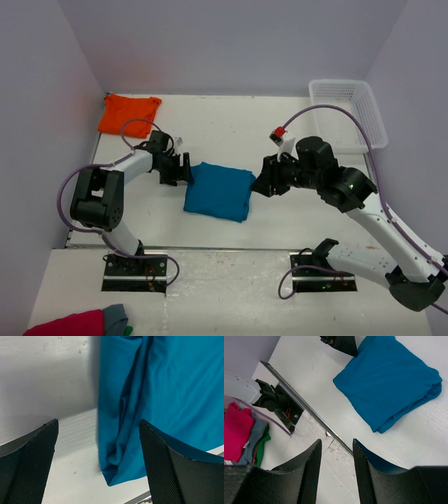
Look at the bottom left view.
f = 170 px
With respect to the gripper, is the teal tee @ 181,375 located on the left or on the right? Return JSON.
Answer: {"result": "right"}
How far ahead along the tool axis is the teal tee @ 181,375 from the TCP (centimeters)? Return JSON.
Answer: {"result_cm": 4.7}
